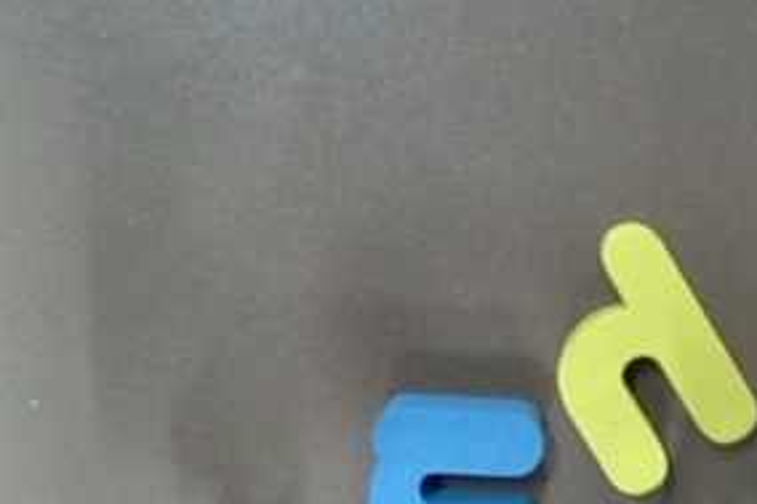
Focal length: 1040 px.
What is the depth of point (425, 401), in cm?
14.5
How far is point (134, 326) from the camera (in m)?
0.149
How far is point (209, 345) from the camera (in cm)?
14.9
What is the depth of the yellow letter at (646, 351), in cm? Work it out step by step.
Actual size ≈ 2.2 cm
Edges: (564, 401), (704, 318)
Apparent size = √((704 - 564)² + (401 - 318)²) = 163 px
Distance from the camera = focal length × actual size / apparent size = 1040 × 2.2 / 163 = 14.0 cm
